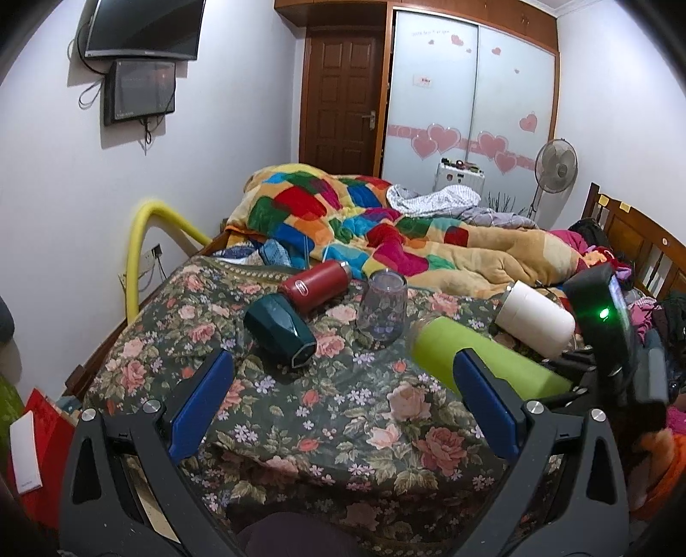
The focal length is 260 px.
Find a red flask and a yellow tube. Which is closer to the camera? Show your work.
Red flask: pixel (313, 287), depth ≈ 39.7 cm
Yellow tube: pixel (155, 208), depth ≈ 103.6 cm
Depths: 39.7 < 103.6
Closer: red flask
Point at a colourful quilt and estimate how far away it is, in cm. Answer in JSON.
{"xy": [320, 213], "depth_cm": 83.4}
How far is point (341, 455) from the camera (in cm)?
23.7
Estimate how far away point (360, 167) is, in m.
2.69
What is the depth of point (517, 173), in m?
1.81
